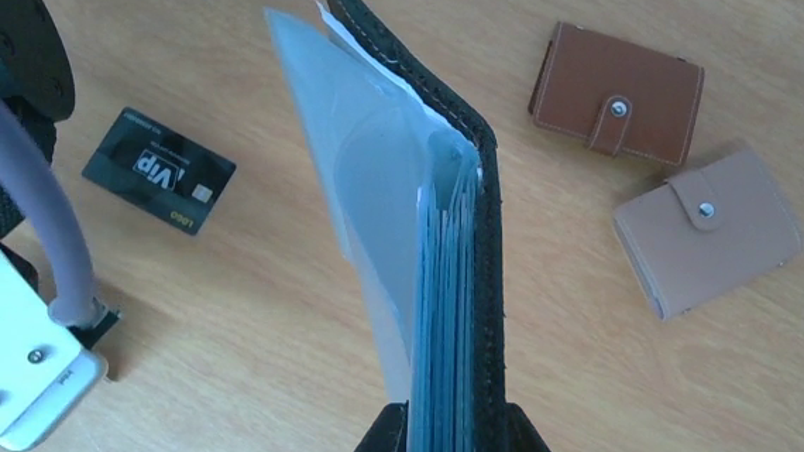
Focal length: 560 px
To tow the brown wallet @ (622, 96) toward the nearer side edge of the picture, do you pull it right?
Yes

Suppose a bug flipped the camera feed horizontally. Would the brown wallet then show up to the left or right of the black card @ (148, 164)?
Left

